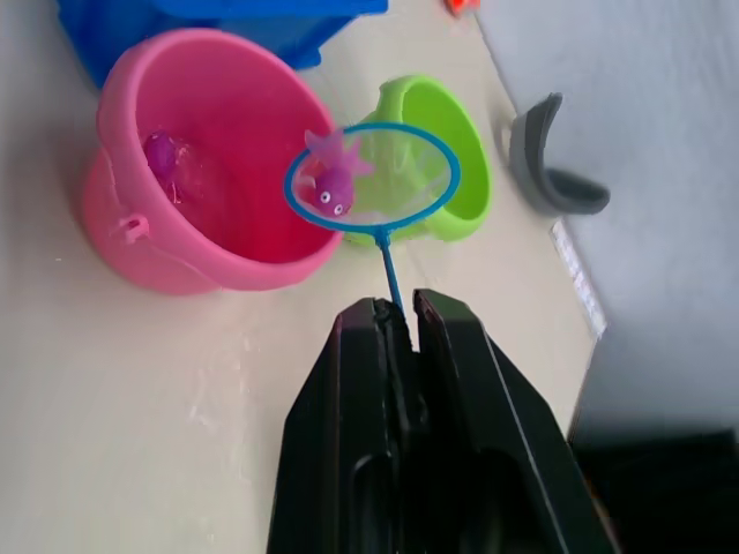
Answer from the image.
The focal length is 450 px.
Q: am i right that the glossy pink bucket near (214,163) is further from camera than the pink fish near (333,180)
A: Yep.
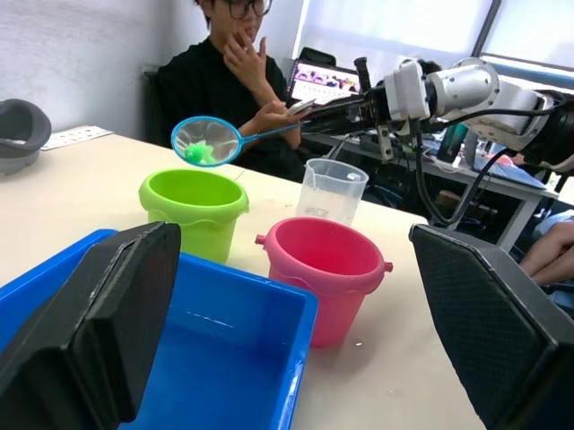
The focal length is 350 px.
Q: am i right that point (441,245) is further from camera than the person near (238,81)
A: Nope.
